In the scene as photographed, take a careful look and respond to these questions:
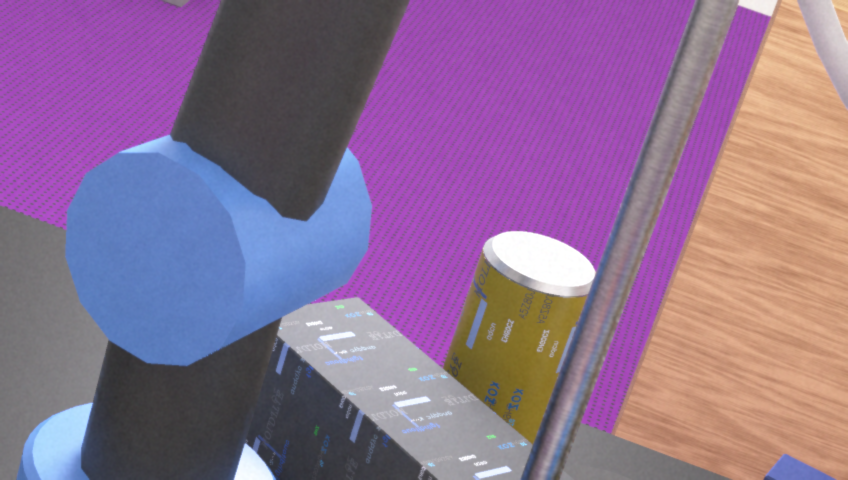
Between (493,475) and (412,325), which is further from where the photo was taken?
(412,325)

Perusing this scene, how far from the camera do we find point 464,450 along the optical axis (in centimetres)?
101.0

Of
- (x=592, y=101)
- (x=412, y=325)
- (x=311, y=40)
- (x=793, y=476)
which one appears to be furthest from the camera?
(x=592, y=101)

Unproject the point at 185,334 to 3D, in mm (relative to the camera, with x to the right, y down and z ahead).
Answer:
(-103, 41, 889)

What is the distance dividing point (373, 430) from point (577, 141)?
322.3 centimetres

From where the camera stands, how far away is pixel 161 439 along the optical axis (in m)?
0.937

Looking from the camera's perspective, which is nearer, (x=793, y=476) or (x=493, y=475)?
(x=493, y=475)

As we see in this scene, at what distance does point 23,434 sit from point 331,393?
0.160m

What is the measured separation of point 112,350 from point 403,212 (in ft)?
8.889

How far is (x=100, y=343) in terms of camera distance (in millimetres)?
1146

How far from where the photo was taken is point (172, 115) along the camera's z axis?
3.734 m

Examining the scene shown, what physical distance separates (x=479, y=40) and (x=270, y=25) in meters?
3.755

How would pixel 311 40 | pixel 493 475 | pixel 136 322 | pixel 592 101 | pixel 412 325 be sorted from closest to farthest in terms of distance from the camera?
1. pixel 311 40
2. pixel 136 322
3. pixel 493 475
4. pixel 412 325
5. pixel 592 101

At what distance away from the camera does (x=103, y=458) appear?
0.952 metres

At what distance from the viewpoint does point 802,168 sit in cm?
273.3

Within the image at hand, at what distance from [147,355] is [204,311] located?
0.133 ft

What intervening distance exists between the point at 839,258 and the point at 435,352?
2.361 ft

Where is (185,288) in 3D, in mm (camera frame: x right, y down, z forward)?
(-103, 21, 883)

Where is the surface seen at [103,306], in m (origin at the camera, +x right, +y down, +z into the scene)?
(-0.142, 0.029, 0.908)

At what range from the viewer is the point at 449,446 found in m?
1.009

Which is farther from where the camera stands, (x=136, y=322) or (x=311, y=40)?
(x=136, y=322)

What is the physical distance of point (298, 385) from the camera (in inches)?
41.29

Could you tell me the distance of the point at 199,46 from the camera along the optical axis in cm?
406.9
